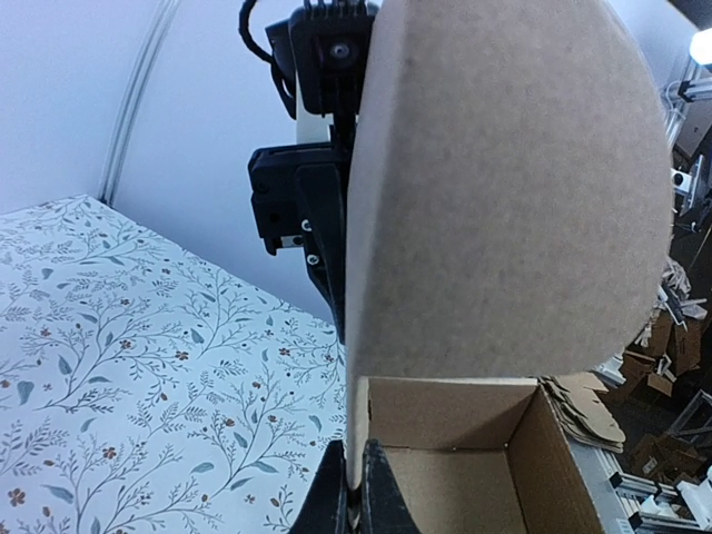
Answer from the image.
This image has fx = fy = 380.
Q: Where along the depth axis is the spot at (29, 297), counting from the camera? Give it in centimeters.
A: 37.3 centimeters from the camera.
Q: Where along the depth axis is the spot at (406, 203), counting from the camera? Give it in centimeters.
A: 5.8 centimeters from the camera.
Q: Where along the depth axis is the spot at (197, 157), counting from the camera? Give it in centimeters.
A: 70.8 centimeters from the camera.
